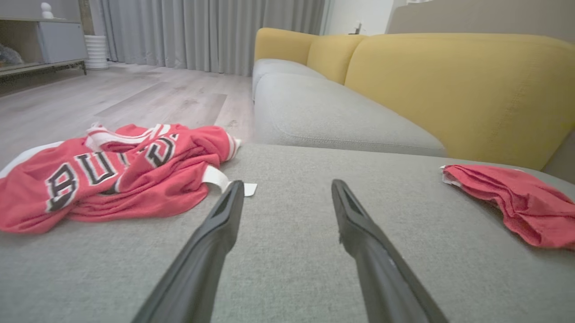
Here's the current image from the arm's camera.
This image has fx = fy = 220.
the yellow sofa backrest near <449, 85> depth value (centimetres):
72.4
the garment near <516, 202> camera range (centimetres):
23.6
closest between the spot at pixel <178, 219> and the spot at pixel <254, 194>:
spot at pixel <178, 219>
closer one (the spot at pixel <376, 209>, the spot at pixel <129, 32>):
spot at pixel <376, 209>
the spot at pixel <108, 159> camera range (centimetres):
21.8
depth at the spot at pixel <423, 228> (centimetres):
23.0
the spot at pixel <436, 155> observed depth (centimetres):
65.8
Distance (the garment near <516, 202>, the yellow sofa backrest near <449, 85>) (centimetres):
65.5
